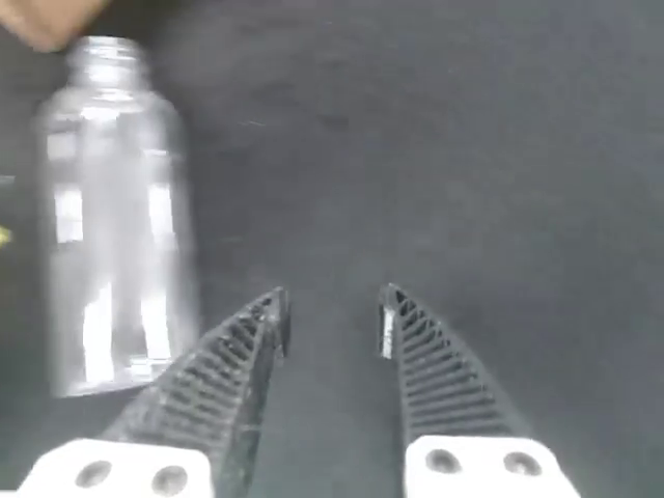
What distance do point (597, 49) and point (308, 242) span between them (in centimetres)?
15.5

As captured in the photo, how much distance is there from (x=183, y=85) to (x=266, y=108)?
0.033 meters

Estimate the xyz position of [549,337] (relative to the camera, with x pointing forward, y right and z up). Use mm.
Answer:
(191, 90, -38)

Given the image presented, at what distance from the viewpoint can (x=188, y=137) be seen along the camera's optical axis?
182 millimetres

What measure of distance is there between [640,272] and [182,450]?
19.9cm

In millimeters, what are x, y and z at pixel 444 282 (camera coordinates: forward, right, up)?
(188, 47, -16)

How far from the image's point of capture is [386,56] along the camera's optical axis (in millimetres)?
196

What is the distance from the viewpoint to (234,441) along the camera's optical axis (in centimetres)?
8.8

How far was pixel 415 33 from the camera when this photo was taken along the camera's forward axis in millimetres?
199

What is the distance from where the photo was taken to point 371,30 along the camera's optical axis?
0.644ft

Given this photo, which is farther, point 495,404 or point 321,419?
point 321,419

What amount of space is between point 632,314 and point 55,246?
229 millimetres

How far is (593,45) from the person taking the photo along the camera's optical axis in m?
0.208

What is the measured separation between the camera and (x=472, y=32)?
0.202m

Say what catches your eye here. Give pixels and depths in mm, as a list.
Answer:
- bottle (115, 218): 171 mm

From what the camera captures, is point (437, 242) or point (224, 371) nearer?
point (224, 371)

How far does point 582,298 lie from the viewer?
19.4cm
